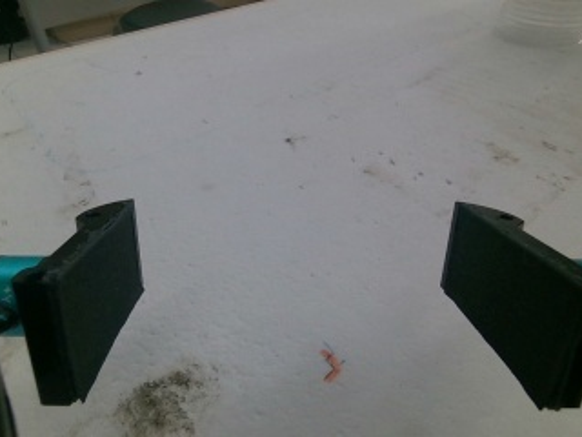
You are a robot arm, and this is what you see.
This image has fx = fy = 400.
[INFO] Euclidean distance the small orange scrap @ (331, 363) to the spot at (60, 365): 0.086 meters
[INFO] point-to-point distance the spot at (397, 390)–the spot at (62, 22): 1.792 meters
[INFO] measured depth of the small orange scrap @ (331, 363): 0.131 meters
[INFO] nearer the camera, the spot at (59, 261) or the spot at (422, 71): The spot at (59, 261)
